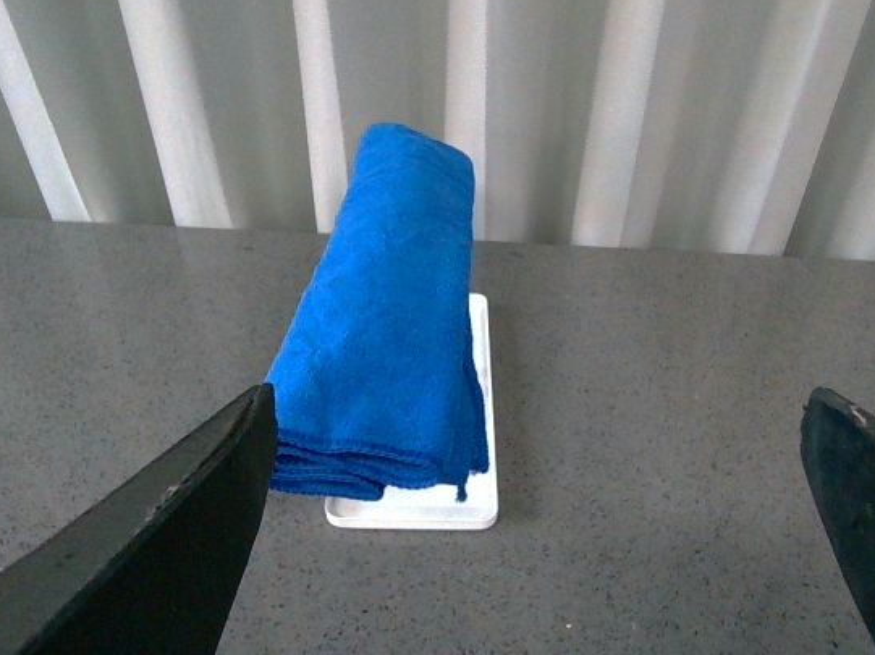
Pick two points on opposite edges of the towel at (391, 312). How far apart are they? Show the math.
Actual size ≈ 9.5 cm
Opposite edges: (293, 317), (468, 309)
Size in the image = √((468 - 293)² + (317 - 309)²) = 175 px
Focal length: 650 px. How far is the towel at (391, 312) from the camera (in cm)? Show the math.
Depth = focal length × actual size / size in the image = 650 × 9.5 / 175 = 35.3 cm
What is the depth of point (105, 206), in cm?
71.9
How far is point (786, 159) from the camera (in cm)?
65.5
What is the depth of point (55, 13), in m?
0.61
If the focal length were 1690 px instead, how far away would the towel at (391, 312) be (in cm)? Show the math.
Depth = focal length × actual size / size in the image = 1690 × 9.5 / 175 = 91.7 cm
